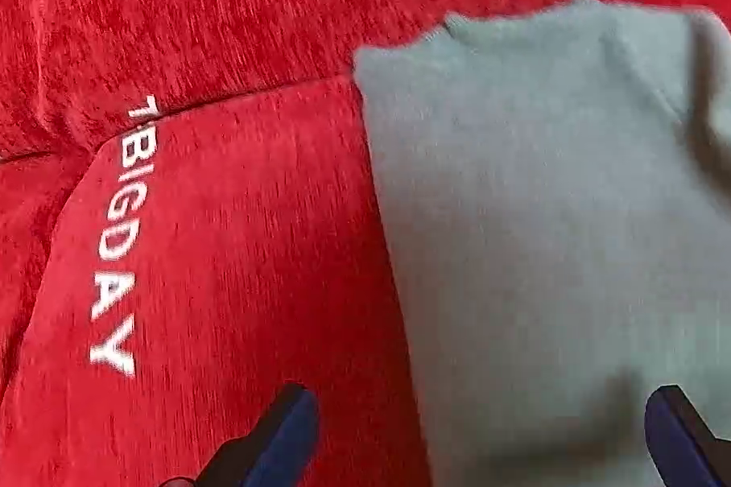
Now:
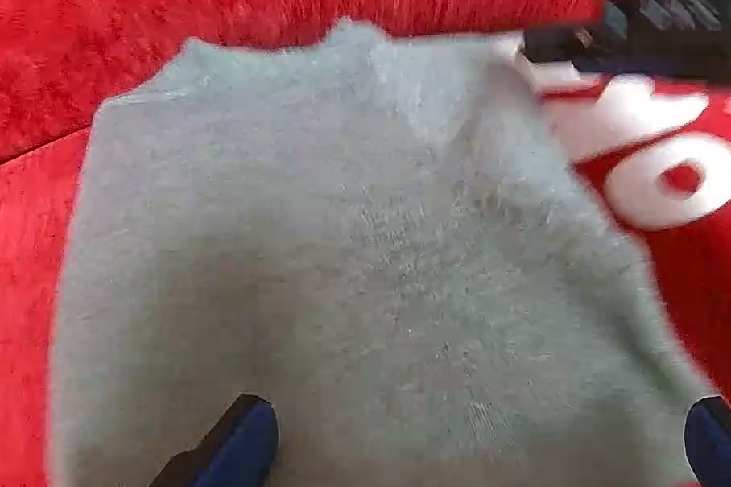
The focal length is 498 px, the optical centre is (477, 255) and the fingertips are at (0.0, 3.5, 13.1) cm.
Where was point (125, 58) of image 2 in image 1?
[386, 22]
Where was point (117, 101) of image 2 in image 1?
[373, 61]
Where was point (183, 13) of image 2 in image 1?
out of view
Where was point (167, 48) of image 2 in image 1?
[428, 21]
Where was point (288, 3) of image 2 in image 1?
[545, 2]
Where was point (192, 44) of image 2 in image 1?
[453, 20]
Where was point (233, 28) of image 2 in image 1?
[492, 13]
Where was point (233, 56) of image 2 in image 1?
[490, 31]
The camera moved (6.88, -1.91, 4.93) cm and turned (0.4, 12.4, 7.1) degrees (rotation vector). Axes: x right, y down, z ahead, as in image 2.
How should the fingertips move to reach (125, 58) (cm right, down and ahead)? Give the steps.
Same point in image 1: (386, 22)
Lens distortion: too large to triangulate
Estimated depth: about 21.9 cm
Right of the camera: about -20.4 cm
Down from the camera: about -11.5 cm
From the fingertips = (right, down, depth) - fingertips = (-20.4, -11.5, 21.9) - (0.0, 3.5, 13.1) = (-20.4, -15.0, 8.8) cm
Would the fingertips close on that exact spot? no
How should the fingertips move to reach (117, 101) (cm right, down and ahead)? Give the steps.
Same point in image 1: (373, 61)
Lens distortion: too large to triangulate
Estimated depth: about 22.8 cm
Right of the camera: about -21.3 cm
Down from the camera: about -9.1 cm
From the fingertips = (right, down, depth) - fingertips = (-21.3, -9.1, 22.8) - (0.0, 3.5, 13.1) = (-21.3, -12.6, 9.7) cm
Would the fingertips close on that exact spot? no
